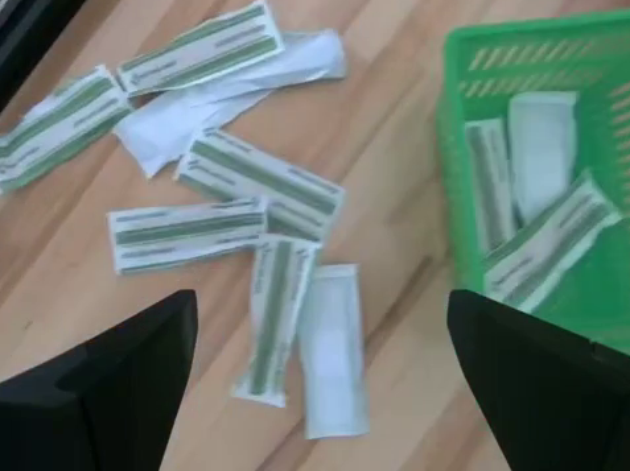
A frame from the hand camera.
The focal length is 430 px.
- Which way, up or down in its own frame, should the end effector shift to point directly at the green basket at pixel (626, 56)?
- Up.
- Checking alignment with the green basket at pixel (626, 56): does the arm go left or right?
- Right.
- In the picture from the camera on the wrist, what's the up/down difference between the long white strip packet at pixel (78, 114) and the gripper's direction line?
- Up: 0.040 m.
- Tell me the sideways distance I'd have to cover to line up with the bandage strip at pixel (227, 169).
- Left: 0.043 m.
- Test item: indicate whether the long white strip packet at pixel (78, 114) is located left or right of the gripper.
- Left.
